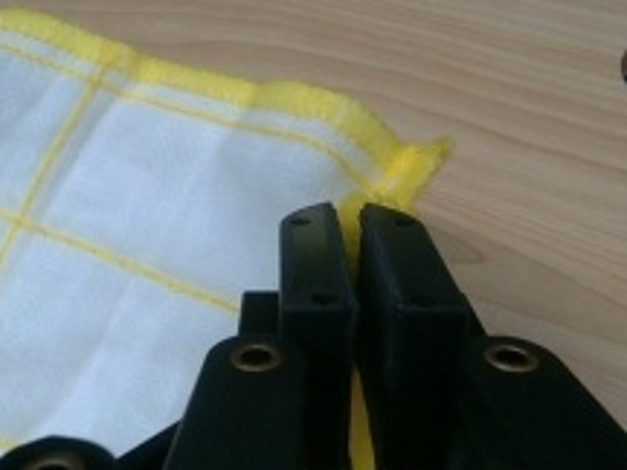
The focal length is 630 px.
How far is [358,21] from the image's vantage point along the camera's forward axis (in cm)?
26.4

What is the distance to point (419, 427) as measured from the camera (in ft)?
0.26

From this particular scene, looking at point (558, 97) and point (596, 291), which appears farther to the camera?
point (558, 97)

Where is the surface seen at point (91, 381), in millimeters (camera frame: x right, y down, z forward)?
(-40, 26, 112)

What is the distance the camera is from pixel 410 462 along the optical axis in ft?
0.26

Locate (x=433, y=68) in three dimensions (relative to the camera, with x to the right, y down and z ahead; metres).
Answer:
(0.046, -0.064, 0.242)

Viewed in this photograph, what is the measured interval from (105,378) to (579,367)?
4.77 inches

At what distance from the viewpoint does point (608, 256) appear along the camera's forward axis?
18.7 cm

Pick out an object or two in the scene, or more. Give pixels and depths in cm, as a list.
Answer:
- towel [105, 219]: 11.9 cm

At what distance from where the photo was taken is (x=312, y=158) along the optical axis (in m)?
0.11

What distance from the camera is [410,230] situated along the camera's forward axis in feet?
0.31

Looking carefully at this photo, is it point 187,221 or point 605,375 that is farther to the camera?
point 605,375

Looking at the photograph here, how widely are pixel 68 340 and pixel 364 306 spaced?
57mm

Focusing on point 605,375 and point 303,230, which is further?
point 605,375

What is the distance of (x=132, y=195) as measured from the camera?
0.12 meters

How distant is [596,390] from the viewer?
0.16 m

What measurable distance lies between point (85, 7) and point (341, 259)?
0.26 metres

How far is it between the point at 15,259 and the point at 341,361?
7.4 centimetres
